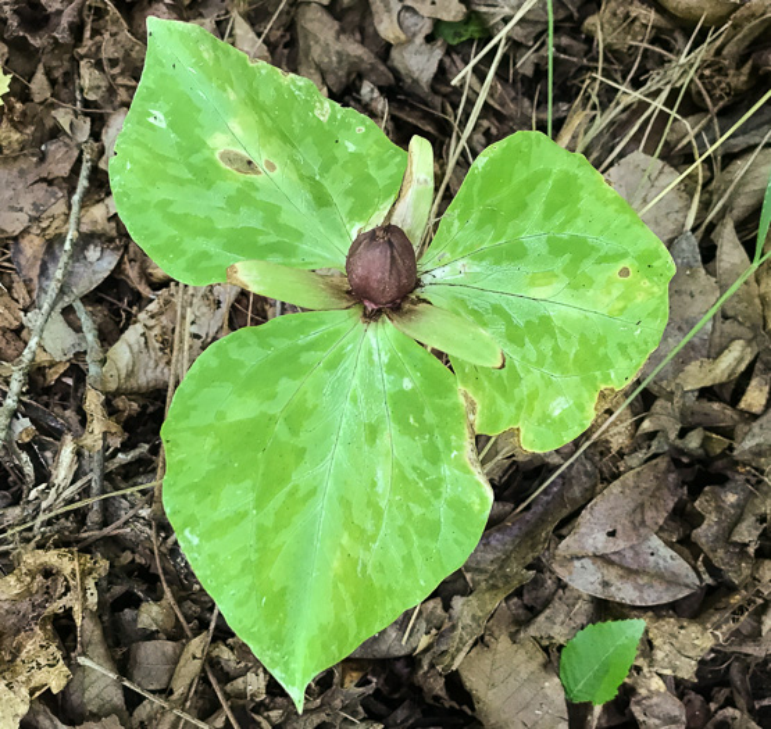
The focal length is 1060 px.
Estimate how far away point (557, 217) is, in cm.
27.0
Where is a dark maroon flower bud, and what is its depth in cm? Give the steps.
Pixel: (382, 267)
Endpoints: (377, 307), (386, 225)
Size in the image = √((386 − 377)² + (307 − 225)²) = 82 px
Physical size ≈ 2.0 cm
Distance from the camera = focal length × physical size / size in the image = 1060 × 2.0 / 82 = 25.9 cm
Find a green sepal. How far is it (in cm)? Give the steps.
Pixel: (292, 285)
Endpoints: (228, 271), (354, 299)
Size in the image = √((354 − 228)² + (299 − 271)²) = 129 px
Physical size ≈ 3.2 cm
Distance from the camera = focal length × physical size / size in the image = 1060 × 3.2 / 129 = 26.3 cm
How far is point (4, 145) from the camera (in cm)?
34.3
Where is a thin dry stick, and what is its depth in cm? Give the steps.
Pixel: (95, 385)
Endpoints: (78, 299), (100, 526)
Size in the image = √((100 − 78)² + (526 − 299)²) = 228 px
Physical size ≈ 7.4 cm
Distance from the camera = focal length × physical size / size in the image = 1060 × 7.4 / 228 = 34.4 cm
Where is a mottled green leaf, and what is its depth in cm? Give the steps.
Pixel: (318, 482)
Endpoints: (299, 704), (327, 313)
Size in the image = √((327 − 299)² + (704 − 313)²) = 392 px
Physical size ≈ 9.7 cm
Distance from the camera = focal length × physical size / size in the image = 1060 × 9.7 / 392 = 26.2 cm
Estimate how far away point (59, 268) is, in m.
0.341
